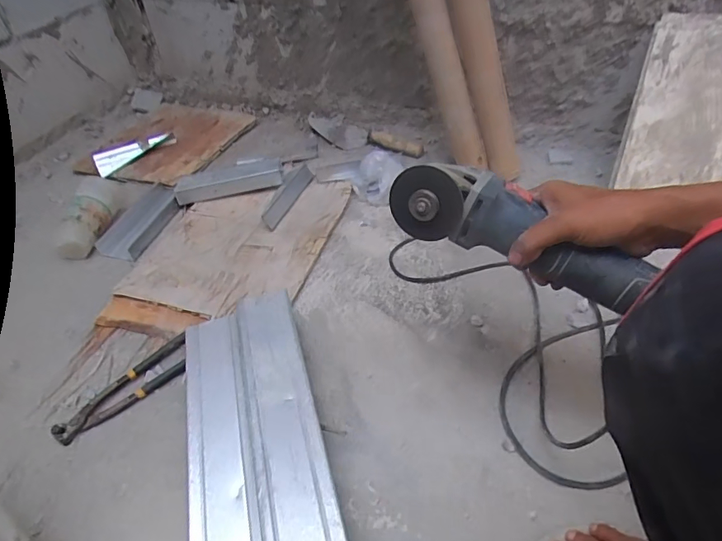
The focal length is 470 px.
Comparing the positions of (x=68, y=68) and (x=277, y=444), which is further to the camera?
(x=68, y=68)

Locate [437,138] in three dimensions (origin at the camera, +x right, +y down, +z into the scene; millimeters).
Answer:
(172, -295, 1054)

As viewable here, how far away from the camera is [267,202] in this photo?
925 mm

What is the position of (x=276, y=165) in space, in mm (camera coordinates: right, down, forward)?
(-177, -222, 989)

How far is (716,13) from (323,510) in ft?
3.042

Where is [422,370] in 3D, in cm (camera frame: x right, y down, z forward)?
(8.5, 13.8, 64.7)

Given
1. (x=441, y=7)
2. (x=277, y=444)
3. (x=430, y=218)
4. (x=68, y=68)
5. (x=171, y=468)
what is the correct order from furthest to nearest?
(x=68, y=68) → (x=441, y=7) → (x=171, y=468) → (x=277, y=444) → (x=430, y=218)

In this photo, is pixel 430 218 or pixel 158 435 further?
pixel 158 435

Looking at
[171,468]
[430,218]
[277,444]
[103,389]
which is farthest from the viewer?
[103,389]

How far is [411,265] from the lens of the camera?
0.793 m

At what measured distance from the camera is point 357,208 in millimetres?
920

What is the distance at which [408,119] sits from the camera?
3.686ft

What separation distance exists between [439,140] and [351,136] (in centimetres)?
20.9

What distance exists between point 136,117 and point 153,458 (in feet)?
3.528

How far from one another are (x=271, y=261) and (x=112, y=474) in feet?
1.256

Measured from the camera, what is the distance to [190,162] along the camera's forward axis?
1.070m

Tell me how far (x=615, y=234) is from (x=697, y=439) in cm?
26.1

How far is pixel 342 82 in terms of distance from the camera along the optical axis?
1137 mm

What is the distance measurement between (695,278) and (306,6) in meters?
1.093

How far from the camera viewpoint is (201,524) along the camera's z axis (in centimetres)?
49.1

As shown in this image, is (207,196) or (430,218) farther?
(207,196)

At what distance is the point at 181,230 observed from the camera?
90.2 cm

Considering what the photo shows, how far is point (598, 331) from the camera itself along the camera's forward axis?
2.182ft
